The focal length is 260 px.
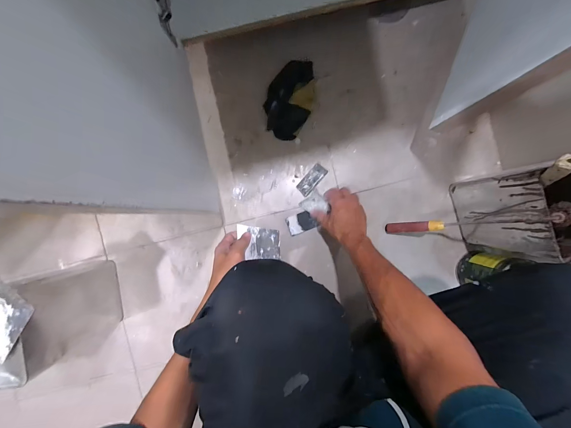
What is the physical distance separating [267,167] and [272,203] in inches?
3.62

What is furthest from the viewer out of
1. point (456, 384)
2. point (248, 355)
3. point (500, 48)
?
point (500, 48)

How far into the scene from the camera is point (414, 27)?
0.625 meters

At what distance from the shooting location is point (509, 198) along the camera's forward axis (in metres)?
0.467

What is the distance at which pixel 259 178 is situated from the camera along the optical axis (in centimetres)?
63.4

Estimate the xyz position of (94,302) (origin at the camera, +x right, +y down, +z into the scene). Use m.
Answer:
(-0.447, 0.206, 0.601)

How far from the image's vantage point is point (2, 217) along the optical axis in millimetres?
576

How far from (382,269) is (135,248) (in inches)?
22.82

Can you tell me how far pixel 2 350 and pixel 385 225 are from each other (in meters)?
0.747

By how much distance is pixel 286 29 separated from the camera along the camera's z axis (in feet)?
1.979

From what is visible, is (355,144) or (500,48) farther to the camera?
(355,144)

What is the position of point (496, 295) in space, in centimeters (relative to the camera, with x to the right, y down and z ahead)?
(24.3, 9.4, 29.6)

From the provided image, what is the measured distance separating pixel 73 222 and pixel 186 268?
11.15 inches

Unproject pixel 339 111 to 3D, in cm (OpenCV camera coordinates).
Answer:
(12.8, -24.7, 61.9)

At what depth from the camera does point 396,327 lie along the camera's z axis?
328 mm

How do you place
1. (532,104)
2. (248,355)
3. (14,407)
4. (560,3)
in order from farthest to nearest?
(14,407) → (532,104) → (560,3) → (248,355)

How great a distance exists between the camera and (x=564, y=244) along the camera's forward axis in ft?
1.584

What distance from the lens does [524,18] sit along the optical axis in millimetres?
363

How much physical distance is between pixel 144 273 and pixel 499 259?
32.46 inches

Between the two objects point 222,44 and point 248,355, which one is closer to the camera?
point 248,355

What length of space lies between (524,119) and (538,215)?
0.876 feet

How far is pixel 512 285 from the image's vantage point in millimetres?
286

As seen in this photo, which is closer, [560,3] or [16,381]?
[560,3]
